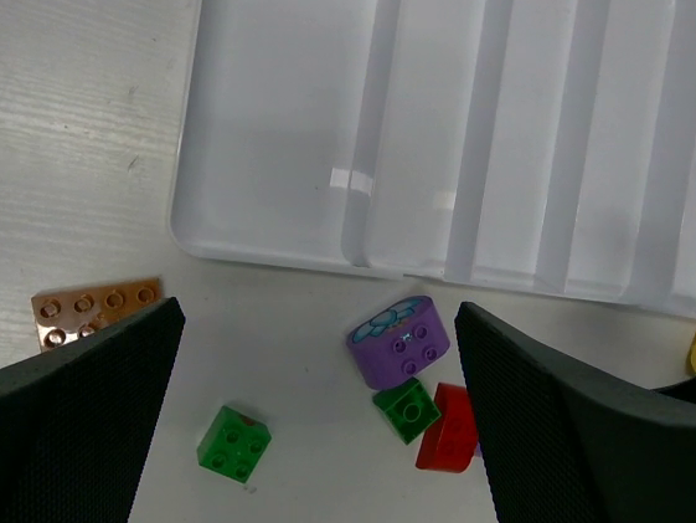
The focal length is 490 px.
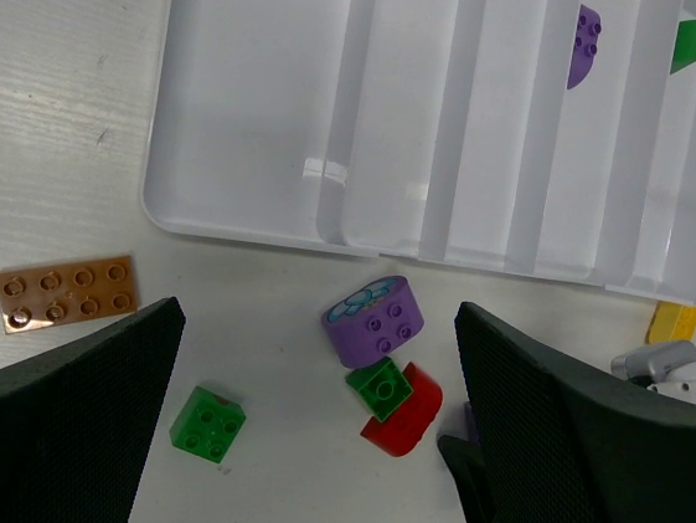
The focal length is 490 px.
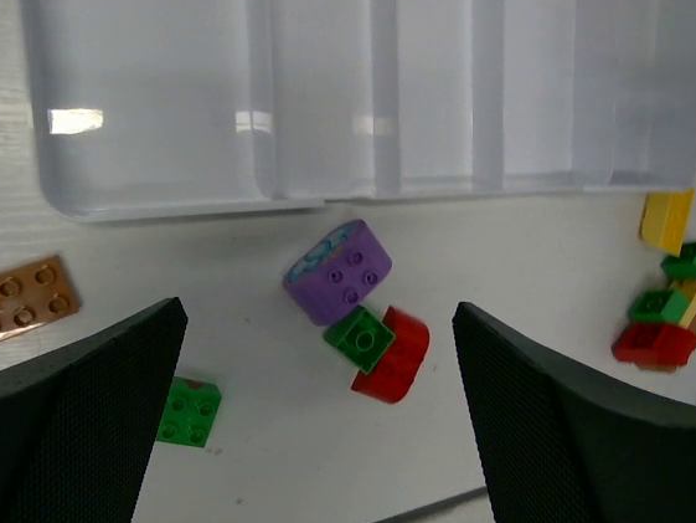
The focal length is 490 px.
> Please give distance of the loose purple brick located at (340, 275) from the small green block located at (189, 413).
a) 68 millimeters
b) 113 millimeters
b
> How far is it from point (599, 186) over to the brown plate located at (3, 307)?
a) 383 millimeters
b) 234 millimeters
a
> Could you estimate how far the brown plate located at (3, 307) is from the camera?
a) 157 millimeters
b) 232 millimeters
b
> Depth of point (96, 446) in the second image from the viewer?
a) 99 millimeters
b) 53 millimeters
a
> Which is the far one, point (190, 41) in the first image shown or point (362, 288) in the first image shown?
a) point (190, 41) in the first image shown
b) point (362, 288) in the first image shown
b
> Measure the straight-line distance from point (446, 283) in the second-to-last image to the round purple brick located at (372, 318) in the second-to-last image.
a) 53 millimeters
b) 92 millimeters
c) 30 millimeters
b
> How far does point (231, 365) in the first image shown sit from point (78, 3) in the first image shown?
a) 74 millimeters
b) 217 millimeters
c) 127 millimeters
b
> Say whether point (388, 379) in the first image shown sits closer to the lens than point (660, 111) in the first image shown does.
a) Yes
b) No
a
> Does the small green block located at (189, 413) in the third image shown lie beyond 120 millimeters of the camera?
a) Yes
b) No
a
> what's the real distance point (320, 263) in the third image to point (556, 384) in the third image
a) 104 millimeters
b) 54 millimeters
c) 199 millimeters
c
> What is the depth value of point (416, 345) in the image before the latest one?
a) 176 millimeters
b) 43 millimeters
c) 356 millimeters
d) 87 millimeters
c
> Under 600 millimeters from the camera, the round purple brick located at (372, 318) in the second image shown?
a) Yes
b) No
a
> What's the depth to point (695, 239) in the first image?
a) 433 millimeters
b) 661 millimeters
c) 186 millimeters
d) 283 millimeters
a
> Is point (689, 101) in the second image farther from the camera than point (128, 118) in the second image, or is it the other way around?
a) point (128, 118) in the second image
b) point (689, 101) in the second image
b
